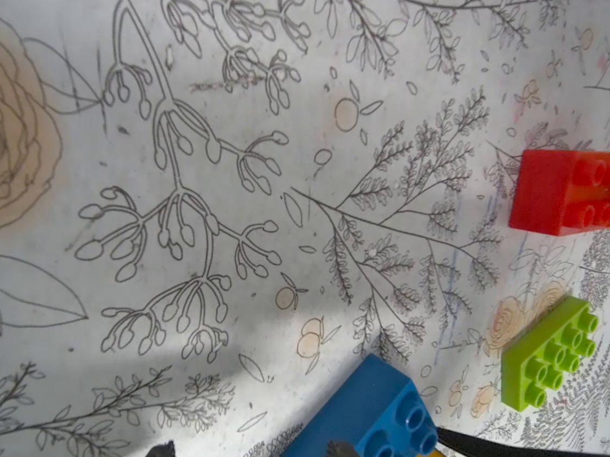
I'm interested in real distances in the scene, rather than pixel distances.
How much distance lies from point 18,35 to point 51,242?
0.038 metres

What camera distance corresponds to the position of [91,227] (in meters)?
0.077

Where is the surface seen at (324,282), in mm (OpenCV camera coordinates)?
(5, 17, 122)

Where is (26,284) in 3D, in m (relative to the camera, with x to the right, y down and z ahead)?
(-0.061, 0.011, 0.071)

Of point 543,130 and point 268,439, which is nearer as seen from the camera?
point 268,439

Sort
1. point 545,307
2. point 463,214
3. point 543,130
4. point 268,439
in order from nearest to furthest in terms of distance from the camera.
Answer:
1. point 268,439
2. point 463,214
3. point 543,130
4. point 545,307

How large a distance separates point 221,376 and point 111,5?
9.2 cm

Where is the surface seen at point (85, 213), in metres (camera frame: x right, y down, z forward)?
(-0.049, -0.003, 0.076)

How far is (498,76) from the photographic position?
153 mm

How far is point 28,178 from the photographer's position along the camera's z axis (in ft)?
0.224

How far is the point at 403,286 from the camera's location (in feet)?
0.478

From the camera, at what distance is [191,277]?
3.69 inches

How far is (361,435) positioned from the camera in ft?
0.394

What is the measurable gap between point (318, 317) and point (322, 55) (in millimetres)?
74

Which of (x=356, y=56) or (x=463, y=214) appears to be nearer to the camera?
(x=356, y=56)

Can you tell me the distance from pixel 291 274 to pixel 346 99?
5.1 cm

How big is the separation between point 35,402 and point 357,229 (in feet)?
0.334

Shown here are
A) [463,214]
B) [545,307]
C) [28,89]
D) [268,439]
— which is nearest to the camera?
[28,89]

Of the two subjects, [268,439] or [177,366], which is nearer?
[177,366]

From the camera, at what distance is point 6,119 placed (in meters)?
0.065

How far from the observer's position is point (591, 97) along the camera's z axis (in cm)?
19.8

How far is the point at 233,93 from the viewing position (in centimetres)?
9.2

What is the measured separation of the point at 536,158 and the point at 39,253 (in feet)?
0.598
